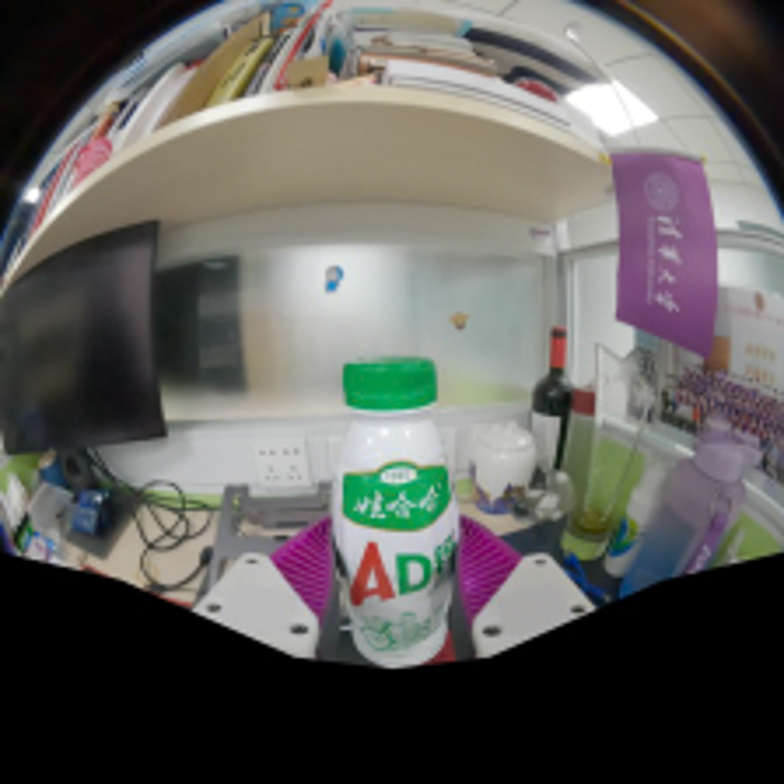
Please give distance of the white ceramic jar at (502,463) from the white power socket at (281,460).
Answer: 31.6 centimeters
